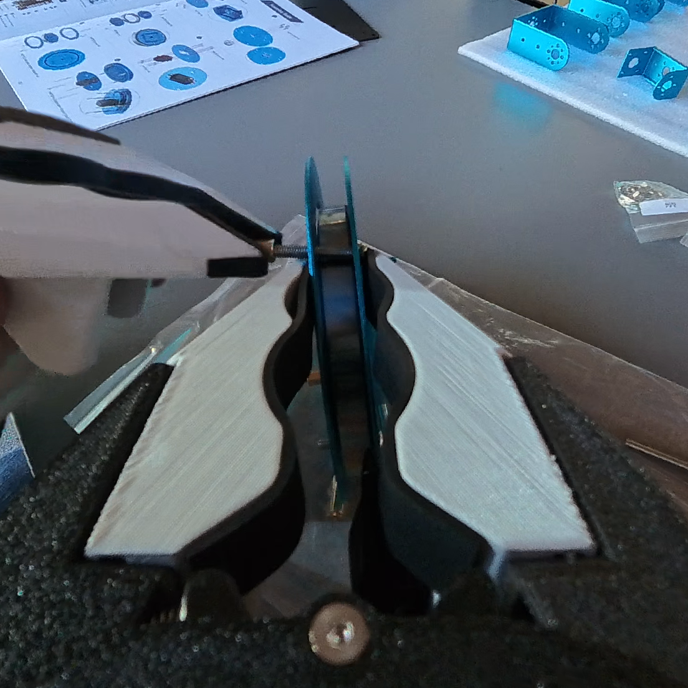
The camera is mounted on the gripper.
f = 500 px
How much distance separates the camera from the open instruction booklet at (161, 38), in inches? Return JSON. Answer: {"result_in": 18}
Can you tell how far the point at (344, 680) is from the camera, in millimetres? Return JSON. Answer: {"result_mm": 53}
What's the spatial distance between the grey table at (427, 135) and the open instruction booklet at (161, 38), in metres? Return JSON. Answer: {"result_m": 0.29}
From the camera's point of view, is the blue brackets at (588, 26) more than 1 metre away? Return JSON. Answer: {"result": false}
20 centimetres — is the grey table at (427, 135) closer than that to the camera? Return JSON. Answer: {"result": false}
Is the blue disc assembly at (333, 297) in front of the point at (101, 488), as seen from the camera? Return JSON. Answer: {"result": false}
